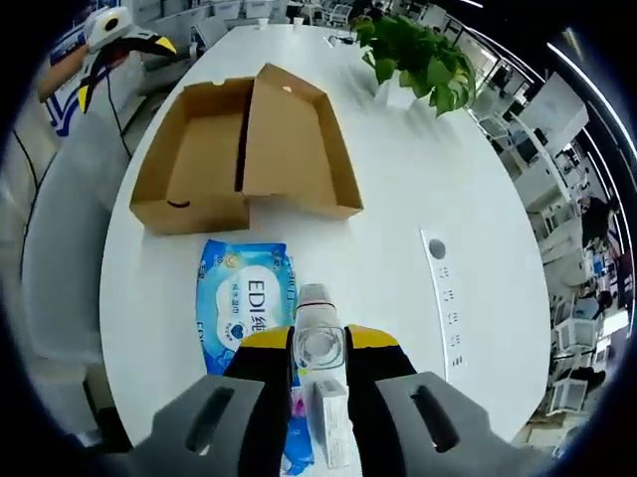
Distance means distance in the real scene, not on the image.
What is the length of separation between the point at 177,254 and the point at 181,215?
0.247 ft

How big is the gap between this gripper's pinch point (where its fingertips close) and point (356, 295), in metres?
0.159

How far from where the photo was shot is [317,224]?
31.0 cm

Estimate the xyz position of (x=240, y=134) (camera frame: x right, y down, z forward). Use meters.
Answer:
(-0.152, -0.194, 0.351)

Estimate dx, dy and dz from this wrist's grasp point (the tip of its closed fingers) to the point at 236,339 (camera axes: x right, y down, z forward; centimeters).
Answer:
(-10.0, 5.6, 6.3)

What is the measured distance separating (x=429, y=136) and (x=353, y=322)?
0.518 m

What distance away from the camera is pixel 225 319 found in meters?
0.197

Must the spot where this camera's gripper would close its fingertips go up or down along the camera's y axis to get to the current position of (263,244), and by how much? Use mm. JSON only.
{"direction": "up", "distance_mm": 43}

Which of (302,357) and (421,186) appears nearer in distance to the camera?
(302,357)

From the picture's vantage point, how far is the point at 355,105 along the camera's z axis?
46.4cm

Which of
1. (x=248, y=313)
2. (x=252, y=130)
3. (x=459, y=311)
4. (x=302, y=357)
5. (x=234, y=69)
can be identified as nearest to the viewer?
(x=302, y=357)

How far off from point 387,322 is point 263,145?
0.298 meters

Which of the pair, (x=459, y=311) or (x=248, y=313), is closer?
(x=248, y=313)

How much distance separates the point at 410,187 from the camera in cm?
37.9

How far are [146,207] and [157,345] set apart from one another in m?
0.188

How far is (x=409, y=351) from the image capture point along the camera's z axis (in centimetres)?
25.7

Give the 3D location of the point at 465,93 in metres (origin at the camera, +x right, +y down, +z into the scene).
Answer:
(0.388, -0.377, 0.360)

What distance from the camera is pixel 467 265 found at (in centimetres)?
33.5

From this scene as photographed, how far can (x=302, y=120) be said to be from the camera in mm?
343

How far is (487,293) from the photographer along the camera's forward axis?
1.052ft

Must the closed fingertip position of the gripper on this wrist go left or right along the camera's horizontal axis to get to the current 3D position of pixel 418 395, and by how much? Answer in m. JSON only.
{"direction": "right", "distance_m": 0.020}

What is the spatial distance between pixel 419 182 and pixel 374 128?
166 millimetres

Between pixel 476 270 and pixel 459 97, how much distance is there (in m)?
0.439

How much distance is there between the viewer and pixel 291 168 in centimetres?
27.2

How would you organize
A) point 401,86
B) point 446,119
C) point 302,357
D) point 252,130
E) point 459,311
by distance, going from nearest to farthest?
point 302,357 → point 252,130 → point 459,311 → point 401,86 → point 446,119

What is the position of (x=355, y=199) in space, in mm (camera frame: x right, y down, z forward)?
(51, -50, 287)
